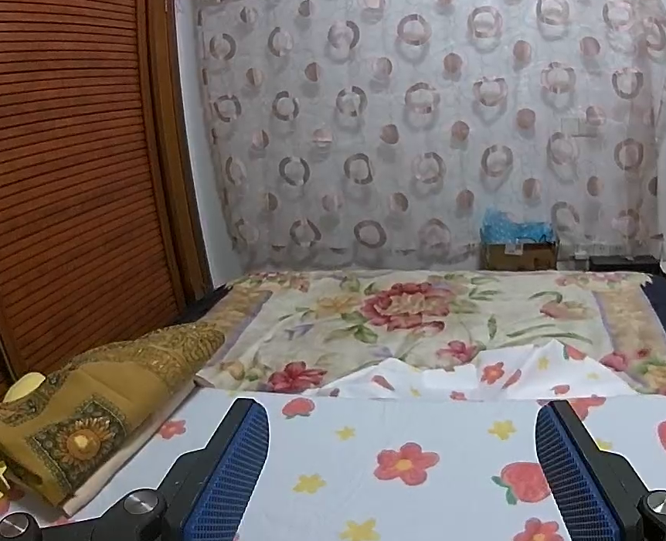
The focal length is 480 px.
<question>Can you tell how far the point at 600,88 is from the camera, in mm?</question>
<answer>1709mm</answer>
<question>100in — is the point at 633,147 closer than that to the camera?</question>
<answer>yes</answer>
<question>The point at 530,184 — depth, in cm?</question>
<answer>196.0cm</answer>
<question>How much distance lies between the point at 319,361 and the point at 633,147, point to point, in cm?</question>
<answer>164.1cm</answer>
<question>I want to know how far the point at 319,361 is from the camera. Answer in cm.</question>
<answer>111.4cm</answer>
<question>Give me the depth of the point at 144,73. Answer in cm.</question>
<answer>128.8cm</answer>
